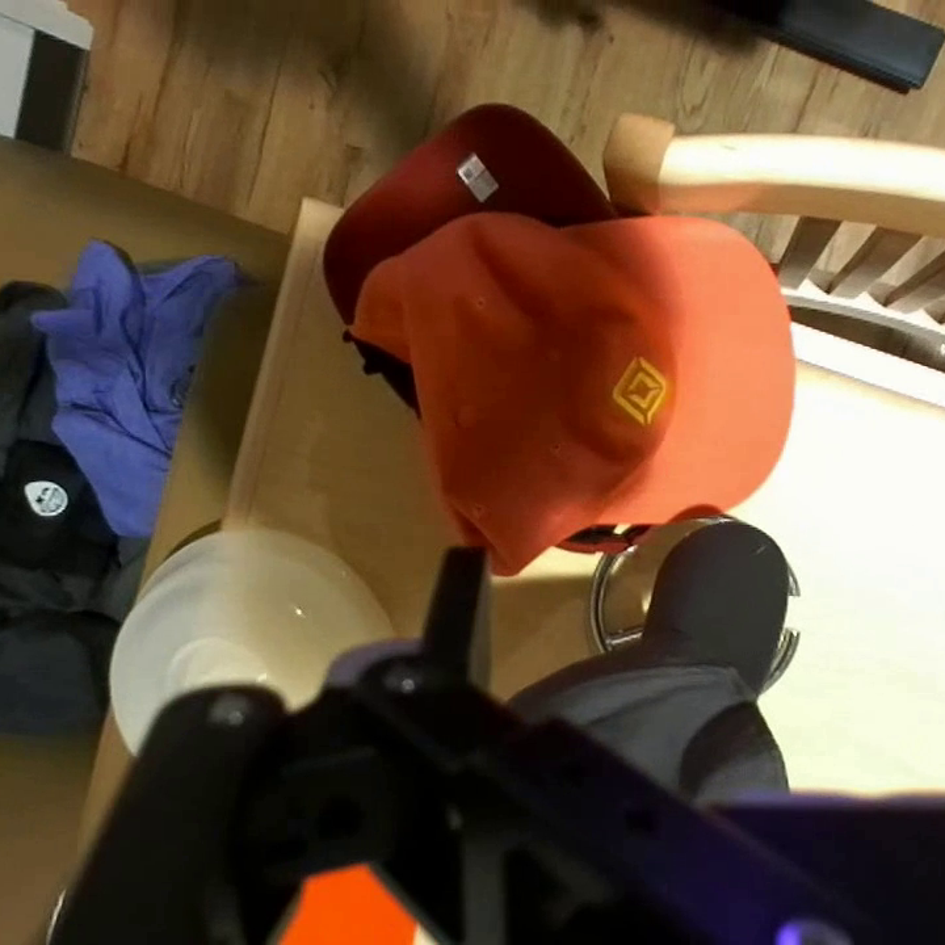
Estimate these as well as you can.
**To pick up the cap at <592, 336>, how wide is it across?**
0.213 m

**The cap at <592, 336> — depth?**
0.513 m

